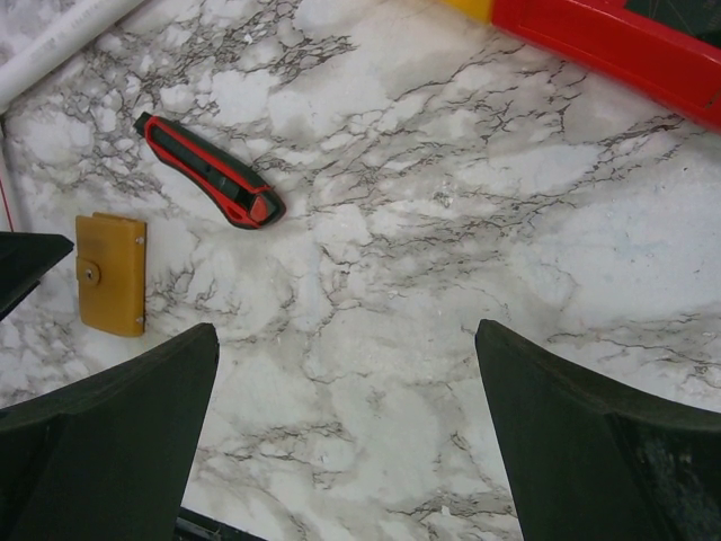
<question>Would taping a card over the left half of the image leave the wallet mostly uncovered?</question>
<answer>no</answer>
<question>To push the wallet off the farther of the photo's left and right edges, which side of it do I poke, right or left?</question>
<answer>left</answer>
